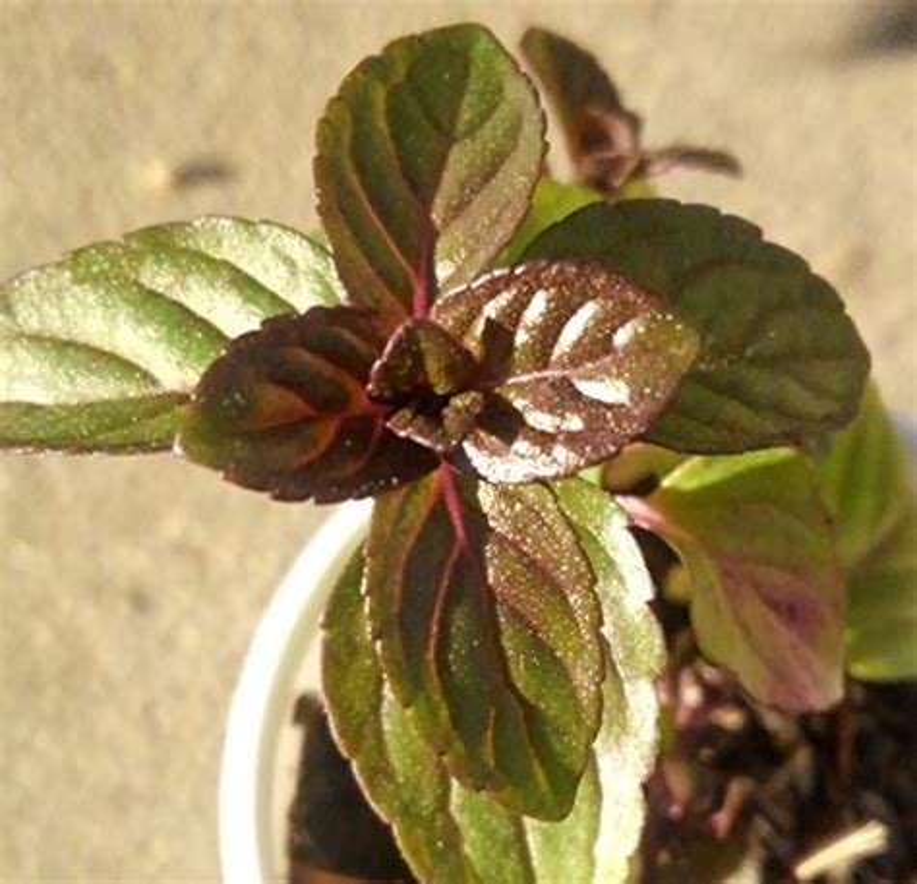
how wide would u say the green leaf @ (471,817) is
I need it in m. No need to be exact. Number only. 0.04
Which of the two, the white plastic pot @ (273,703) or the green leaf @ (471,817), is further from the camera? white plastic pot
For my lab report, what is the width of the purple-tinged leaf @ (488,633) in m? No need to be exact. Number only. 0.03
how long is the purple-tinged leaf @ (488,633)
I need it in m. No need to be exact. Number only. 0.04
